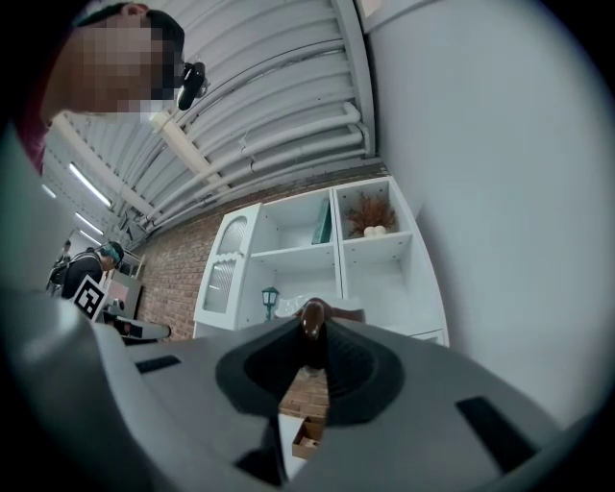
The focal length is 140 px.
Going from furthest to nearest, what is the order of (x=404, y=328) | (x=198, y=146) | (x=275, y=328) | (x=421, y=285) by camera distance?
(x=198, y=146)
(x=421, y=285)
(x=404, y=328)
(x=275, y=328)

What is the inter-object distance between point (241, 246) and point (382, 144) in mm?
1413

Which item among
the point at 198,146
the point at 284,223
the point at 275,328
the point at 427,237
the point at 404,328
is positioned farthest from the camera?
the point at 198,146

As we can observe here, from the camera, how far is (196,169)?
1437 millimetres

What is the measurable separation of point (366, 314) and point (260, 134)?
72.74 inches

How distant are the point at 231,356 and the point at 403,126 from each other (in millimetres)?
1158

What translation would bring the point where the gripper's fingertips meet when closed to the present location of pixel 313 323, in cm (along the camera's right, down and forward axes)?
(1.0, 0.8, -0.4)

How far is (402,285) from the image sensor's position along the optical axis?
59.3 cm

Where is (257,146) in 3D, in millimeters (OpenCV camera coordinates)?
(-452, -828, 1056)

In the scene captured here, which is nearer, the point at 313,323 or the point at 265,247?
the point at 313,323

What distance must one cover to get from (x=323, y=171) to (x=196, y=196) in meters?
1.55

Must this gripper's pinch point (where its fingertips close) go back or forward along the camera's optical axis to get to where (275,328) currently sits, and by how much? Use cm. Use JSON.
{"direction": "back", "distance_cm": 2.4}

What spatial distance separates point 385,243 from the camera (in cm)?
51.7

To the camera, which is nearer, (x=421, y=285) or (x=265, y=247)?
(x=421, y=285)

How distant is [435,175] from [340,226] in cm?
52.8

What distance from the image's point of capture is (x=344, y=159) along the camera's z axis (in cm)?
126.5

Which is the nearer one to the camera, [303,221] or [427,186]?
[427,186]

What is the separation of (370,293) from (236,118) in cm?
193.7

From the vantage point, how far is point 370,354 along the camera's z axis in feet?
0.20

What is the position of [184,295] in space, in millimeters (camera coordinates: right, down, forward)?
(-1227, 499, 1104)

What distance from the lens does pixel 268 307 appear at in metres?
0.58

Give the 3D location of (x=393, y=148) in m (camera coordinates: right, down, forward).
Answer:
(0.633, -0.731, 0.902)

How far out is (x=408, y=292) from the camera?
53.9 centimetres

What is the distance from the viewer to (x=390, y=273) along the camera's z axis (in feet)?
2.09

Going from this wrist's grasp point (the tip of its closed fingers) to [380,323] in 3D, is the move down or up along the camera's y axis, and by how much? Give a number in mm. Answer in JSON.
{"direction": "down", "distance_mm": 290}

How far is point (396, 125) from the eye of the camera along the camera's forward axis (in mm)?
736

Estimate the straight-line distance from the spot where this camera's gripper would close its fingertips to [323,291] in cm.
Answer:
62.7
